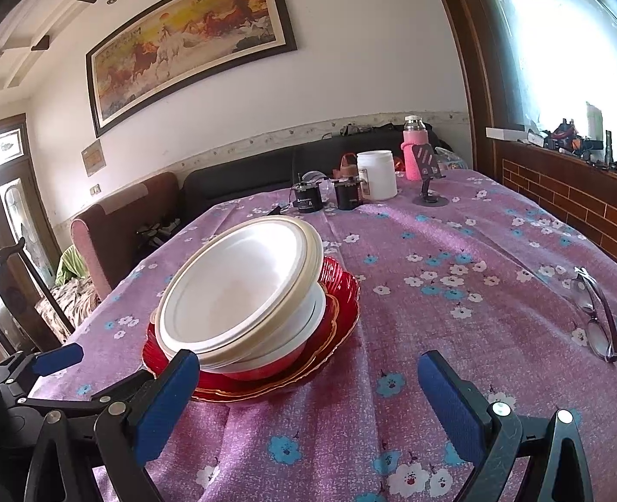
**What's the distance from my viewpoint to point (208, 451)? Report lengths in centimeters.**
around 14.1 centimeters

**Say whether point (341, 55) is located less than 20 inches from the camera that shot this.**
nope

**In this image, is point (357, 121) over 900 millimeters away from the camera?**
yep

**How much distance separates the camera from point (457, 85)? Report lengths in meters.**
around 1.452 meters

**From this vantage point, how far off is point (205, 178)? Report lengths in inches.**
around 68.6 inches

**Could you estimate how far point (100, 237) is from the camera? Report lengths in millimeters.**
around 1103 millimeters

